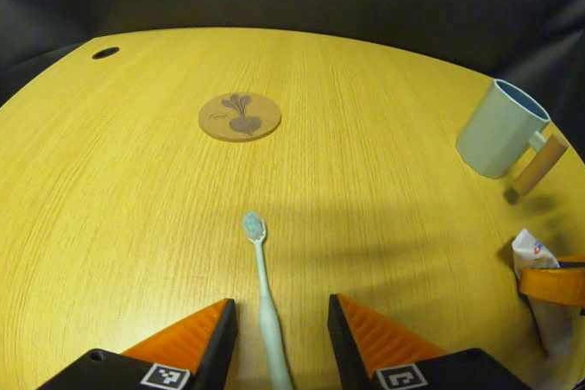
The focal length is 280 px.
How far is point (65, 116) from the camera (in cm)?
24.9
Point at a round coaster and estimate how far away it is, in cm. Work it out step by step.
Location: (239, 116)
Opposite edges: (198, 116), (280, 116)
Apparent span = 280 - 198 = 82 px
True span ≈ 8.3 cm
Depth = focal length × true span / apparent span = 280 × 8.3 / 82 = 28.3 cm
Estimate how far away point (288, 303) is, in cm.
15.7
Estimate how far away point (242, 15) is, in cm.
43.4
